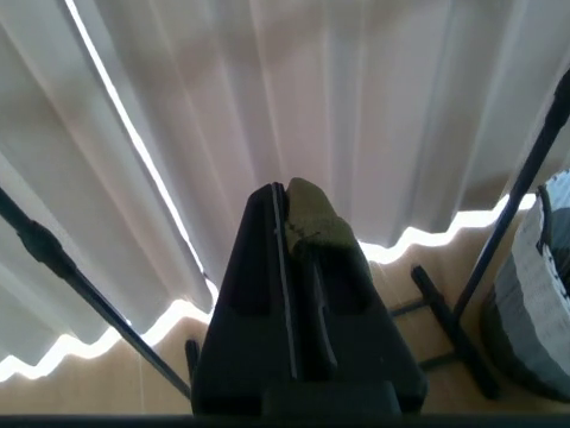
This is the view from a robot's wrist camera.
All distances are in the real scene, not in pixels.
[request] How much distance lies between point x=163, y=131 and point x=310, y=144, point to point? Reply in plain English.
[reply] My estimate is 32 centimeters.
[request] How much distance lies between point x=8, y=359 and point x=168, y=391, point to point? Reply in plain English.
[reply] My estimate is 53 centimeters.
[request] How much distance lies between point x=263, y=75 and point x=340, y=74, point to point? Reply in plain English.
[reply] My estimate is 15 centimeters.
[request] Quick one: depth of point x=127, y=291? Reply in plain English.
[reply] 104 centimeters, roughly.
